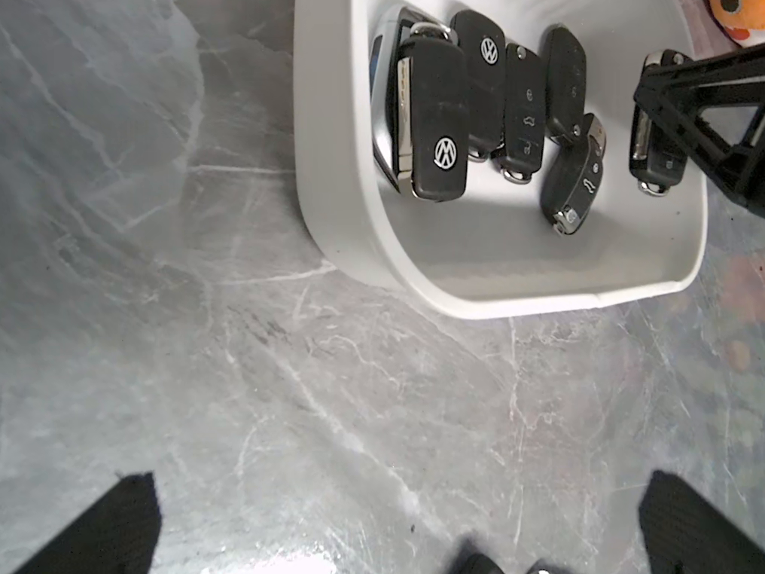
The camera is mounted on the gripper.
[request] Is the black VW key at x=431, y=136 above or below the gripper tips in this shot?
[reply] In the shot, the black VW key at x=431, y=136 is above the gripper tips.
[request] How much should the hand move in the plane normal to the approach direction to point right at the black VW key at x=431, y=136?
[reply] Shift 0.3 in right and 0.8 in up.
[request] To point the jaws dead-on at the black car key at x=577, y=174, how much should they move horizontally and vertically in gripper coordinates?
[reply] Move 3.7 in right and 0.9 in down.
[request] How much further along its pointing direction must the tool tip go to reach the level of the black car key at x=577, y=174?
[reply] Close to 8.0 in.
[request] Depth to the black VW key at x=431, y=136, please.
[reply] Estimated at 8.2 in.
